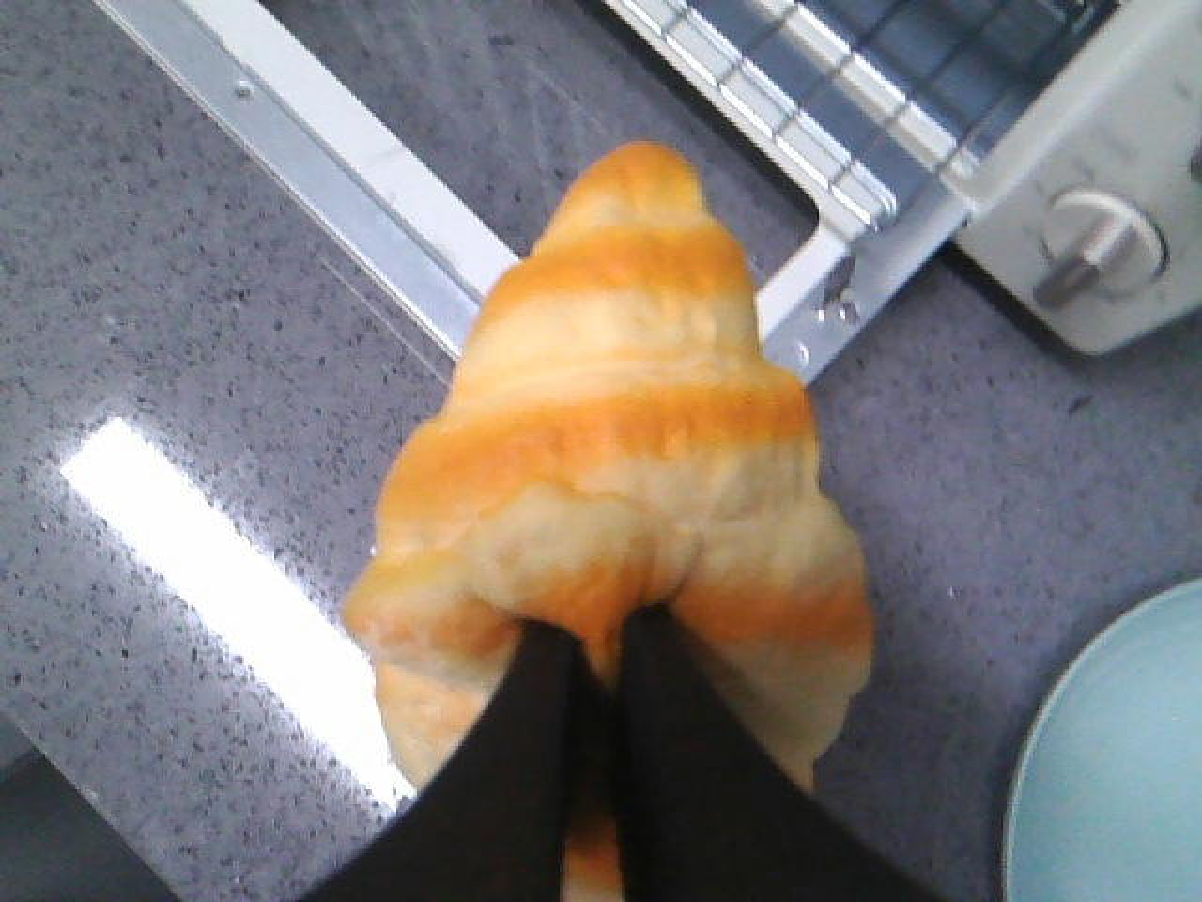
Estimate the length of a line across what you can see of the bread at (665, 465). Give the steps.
Physical size ≈ 5.9 cm
Edges: (396, 464), (818, 466)
Size in pixels = sqrt((818 - 396)^2 + (466 - 464)^2) = 422 px
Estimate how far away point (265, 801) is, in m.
0.299
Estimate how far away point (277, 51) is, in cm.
31.4
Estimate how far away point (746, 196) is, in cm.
35.5
